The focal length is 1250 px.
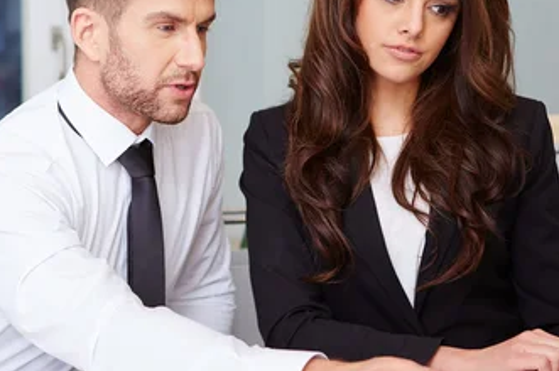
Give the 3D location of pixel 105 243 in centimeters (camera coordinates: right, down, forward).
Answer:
(-26, 9, 188)

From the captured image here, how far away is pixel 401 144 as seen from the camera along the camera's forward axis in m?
1.97

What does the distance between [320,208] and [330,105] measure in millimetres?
203

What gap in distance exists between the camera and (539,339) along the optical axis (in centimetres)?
154

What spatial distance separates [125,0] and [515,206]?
2.19 ft

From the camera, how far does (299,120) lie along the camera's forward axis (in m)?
1.95

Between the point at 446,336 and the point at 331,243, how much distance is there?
22cm

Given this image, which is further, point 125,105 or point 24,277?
point 125,105

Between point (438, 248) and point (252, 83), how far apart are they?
2639mm

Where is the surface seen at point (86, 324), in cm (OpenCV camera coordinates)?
(-22, 16, 144)

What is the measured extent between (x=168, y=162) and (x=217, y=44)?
2.66m

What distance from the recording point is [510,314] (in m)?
1.94

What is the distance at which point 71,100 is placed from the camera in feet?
6.18

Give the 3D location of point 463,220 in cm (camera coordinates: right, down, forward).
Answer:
(27, 5, 187)

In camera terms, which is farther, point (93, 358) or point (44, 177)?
point (44, 177)

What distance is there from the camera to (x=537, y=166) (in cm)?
194

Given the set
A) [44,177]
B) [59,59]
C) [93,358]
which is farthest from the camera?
[59,59]

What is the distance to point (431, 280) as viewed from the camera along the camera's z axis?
6.06ft

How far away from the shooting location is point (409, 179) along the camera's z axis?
193 cm

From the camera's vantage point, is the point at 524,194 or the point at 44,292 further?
the point at 524,194

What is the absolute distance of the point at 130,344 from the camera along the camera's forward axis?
1399mm

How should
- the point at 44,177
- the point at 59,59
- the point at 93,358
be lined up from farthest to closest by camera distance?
1. the point at 59,59
2. the point at 44,177
3. the point at 93,358

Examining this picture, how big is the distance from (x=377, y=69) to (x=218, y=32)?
2.77 m
